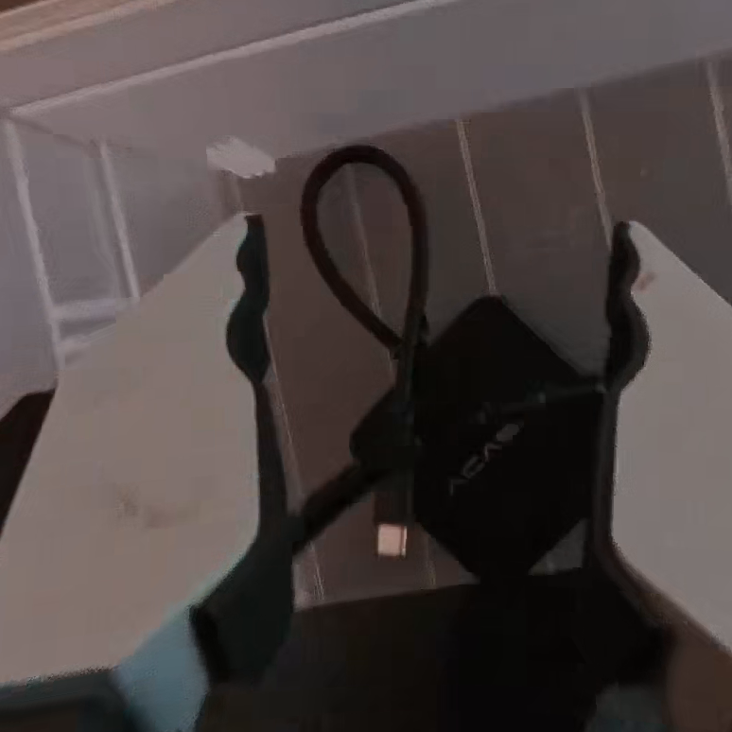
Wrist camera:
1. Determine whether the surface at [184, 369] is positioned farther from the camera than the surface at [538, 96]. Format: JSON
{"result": false}
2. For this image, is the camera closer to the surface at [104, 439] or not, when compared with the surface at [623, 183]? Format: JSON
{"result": true}
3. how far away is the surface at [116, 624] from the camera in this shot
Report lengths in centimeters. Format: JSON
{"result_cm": 7.1}
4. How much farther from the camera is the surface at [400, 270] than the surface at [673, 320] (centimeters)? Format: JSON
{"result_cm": 12.0}
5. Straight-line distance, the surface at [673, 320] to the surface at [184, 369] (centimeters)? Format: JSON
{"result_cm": 6.4}
